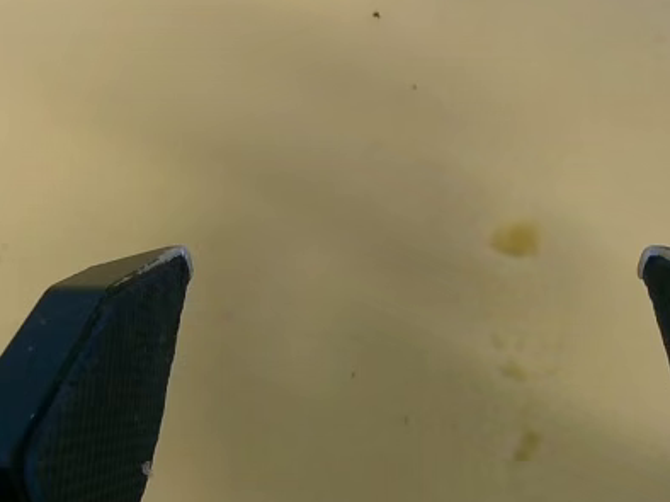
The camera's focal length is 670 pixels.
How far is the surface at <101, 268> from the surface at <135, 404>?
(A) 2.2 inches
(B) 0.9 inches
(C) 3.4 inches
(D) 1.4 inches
(B)

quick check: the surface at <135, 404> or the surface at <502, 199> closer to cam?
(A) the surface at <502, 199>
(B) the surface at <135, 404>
(B)

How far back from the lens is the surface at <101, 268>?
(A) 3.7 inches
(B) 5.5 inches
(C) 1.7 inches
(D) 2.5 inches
(A)

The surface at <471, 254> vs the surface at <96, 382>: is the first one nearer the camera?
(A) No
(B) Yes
(A)

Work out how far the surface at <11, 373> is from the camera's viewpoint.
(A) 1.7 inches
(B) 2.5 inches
(B)

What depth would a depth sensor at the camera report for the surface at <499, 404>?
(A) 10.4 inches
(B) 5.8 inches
(B)

